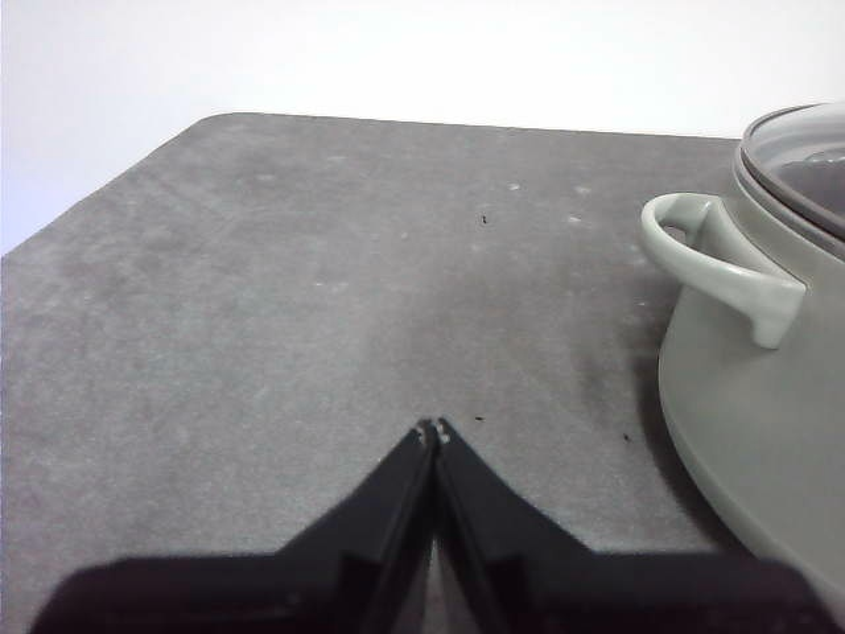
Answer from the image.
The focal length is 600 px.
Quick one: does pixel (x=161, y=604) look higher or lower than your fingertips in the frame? lower
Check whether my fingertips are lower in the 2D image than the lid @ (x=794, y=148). yes
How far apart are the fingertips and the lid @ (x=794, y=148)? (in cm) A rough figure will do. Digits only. 24
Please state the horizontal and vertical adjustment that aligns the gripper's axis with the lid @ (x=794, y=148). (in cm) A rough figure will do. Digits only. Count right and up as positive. 17, 5
